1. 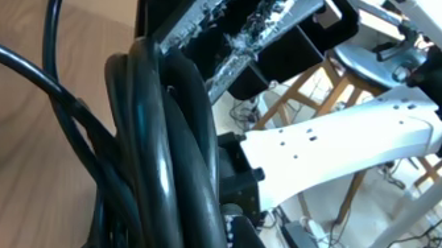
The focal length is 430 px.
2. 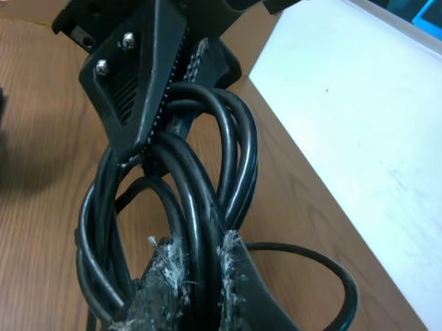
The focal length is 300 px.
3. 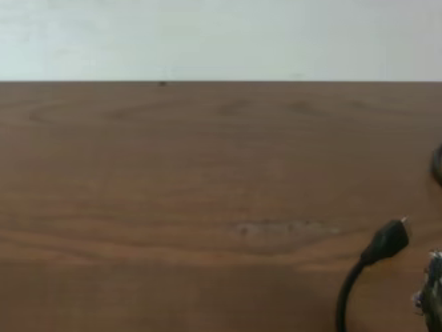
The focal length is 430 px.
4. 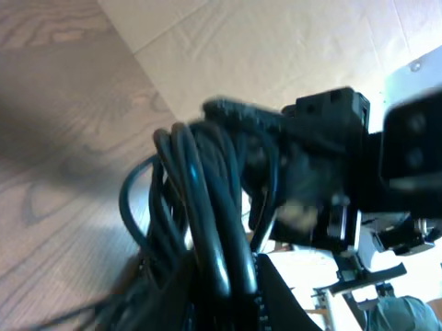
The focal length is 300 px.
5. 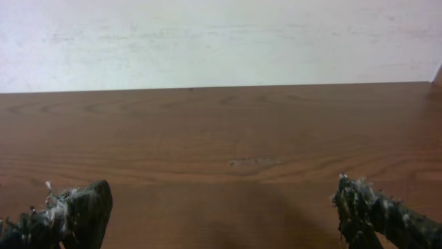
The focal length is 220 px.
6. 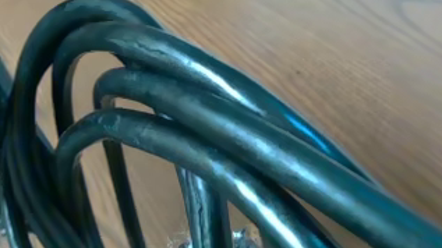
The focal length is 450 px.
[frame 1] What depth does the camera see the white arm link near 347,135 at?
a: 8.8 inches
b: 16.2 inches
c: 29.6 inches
b
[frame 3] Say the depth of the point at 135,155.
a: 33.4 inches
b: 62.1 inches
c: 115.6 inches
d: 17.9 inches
d
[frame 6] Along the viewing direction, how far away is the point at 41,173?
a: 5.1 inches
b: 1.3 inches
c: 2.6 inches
a
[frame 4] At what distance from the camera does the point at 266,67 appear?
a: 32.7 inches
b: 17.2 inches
a
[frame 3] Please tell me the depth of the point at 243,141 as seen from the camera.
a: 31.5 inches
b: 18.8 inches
b
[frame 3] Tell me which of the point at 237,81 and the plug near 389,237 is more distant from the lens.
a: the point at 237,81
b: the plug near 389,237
a
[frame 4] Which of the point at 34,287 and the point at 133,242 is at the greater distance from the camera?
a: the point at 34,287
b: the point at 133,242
b
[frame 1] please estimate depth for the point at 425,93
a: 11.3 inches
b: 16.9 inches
b
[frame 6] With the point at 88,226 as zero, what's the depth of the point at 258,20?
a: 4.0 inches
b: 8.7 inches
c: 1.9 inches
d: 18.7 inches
d
